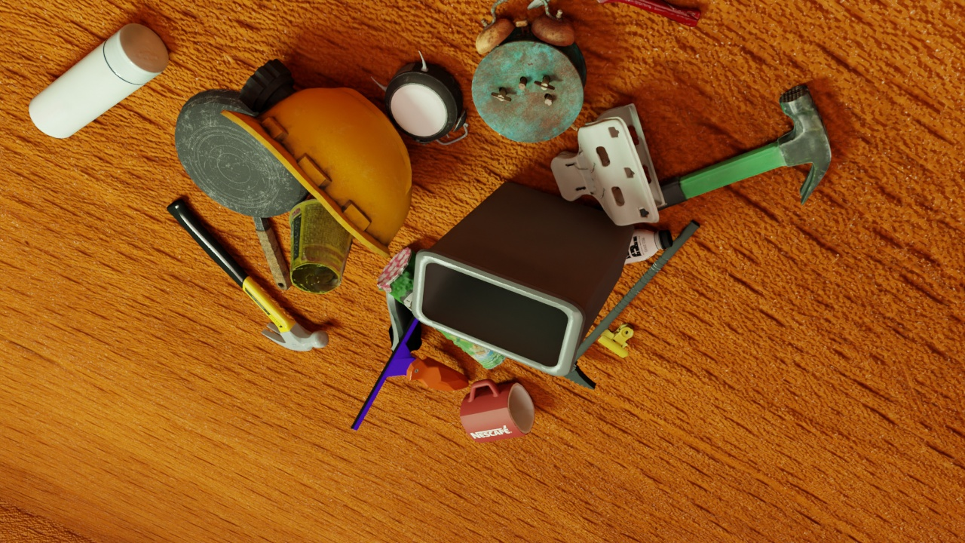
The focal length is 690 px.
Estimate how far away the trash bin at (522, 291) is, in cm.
80.6
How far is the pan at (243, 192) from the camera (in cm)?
101.2
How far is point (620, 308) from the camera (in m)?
0.952
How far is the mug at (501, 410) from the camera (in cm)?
116.5
